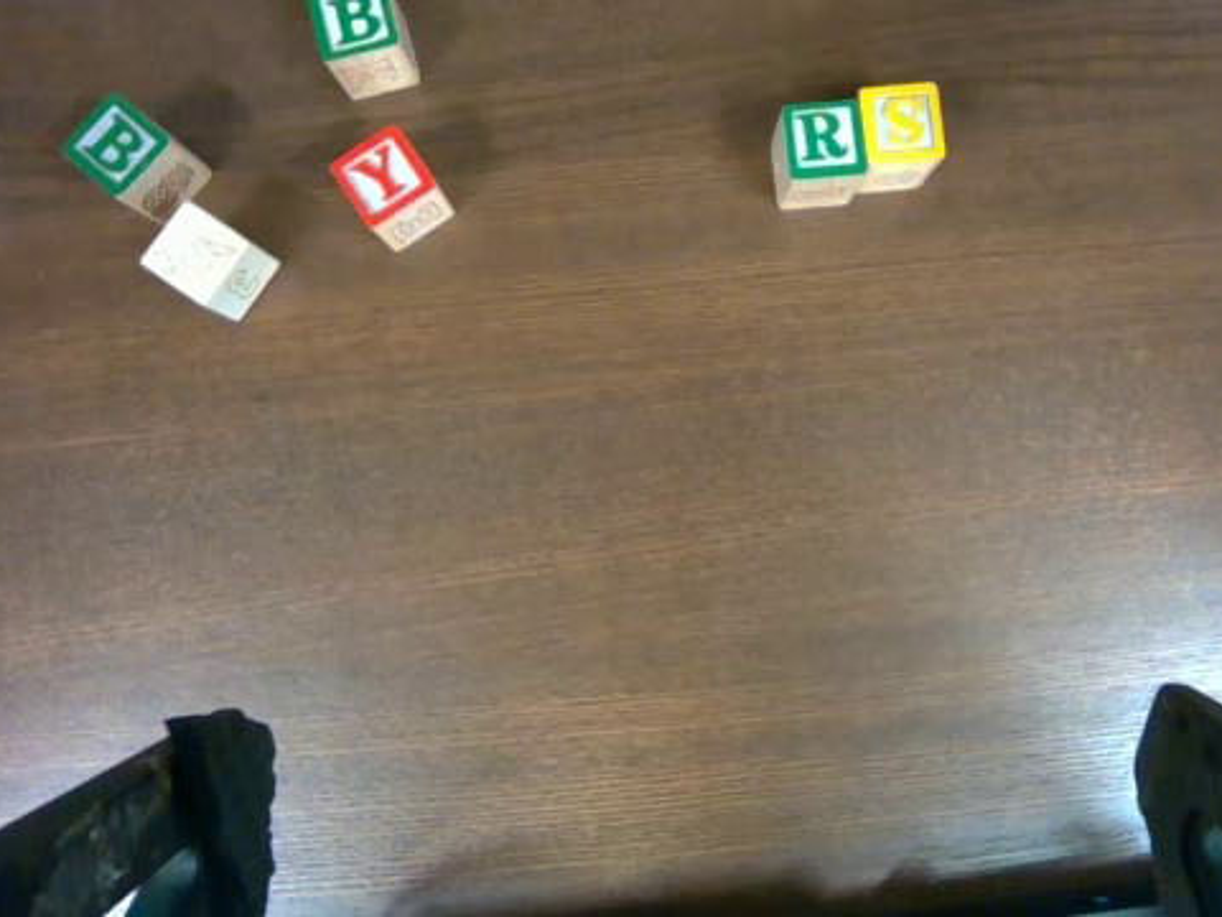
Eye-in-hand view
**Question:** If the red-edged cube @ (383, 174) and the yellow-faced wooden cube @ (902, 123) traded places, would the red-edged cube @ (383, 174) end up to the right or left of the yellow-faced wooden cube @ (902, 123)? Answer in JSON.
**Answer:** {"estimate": "right"}

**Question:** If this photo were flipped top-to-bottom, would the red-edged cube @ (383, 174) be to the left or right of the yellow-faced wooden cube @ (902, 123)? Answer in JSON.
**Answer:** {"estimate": "left"}

